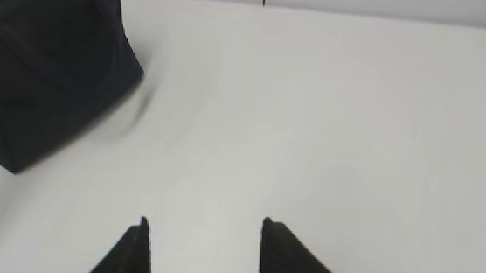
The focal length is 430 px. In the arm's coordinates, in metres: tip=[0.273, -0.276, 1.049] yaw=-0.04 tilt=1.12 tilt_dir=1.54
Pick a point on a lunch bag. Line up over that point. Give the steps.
Lunch bag: at (17, 57)
Spot straight below the gripper: below the picture
Gap right in the picture ~ -0.177 m
Gap up in the picture ~ 0.295 m
Picture right, in the arm's axes = (cos(yaw), sin(yaw)) = (cos(-0.04), sin(-0.04)) = (0.999, -0.040)
Picture up, in the arm's axes = (-sin(yaw), cos(yaw)) = (0.040, 0.999)
Move = gap right * picture right + gap up * picture up = -0.177 * (0.999, -0.040) + 0.295 * (0.040, 0.999) = (-0.165, 0.302) m
Goal = tip + move = (0.273, -0.276) + (-0.165, 0.302) = (0.108, 0.026) m
Distance to move = sqrt((-0.165)**2 + 0.302**2) = 0.344 m
Lined up to begin with (within 0.02 m)? 0.344 >= 0.02, so no
